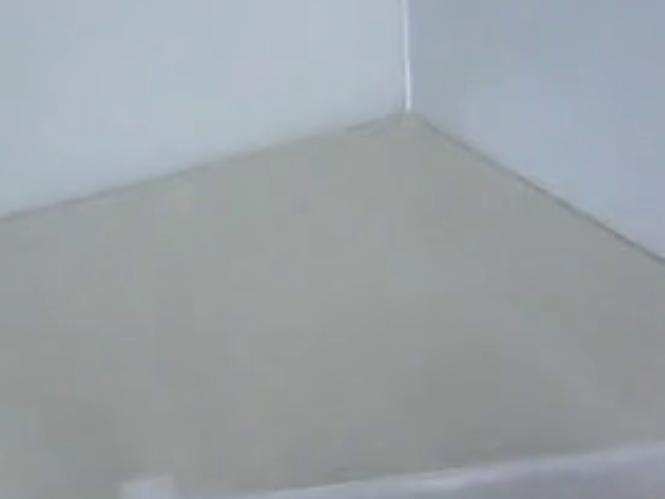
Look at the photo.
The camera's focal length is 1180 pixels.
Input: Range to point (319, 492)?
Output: The camera is 51.0 centimeters from point (319, 492).
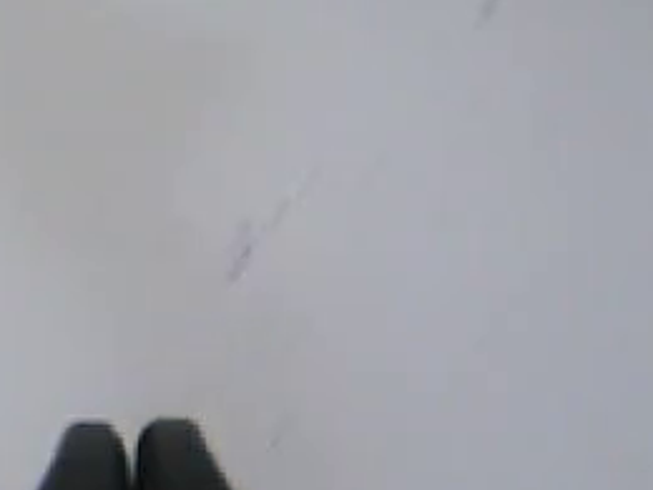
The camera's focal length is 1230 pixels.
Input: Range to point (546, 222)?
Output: The camera is 46.2 centimeters from point (546, 222).
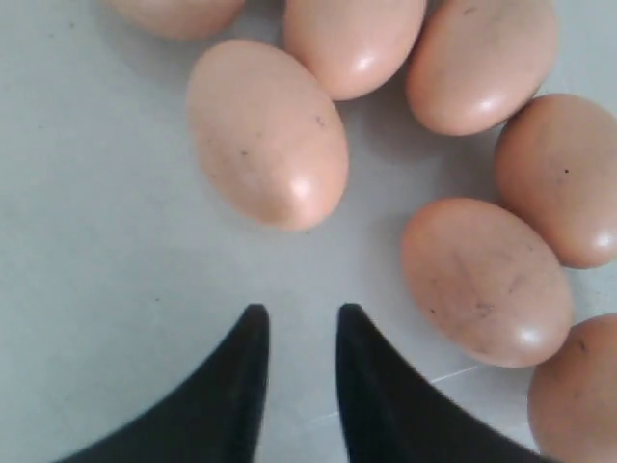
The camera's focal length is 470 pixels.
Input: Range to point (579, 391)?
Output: The camera is 13.6 centimeters from point (579, 391).
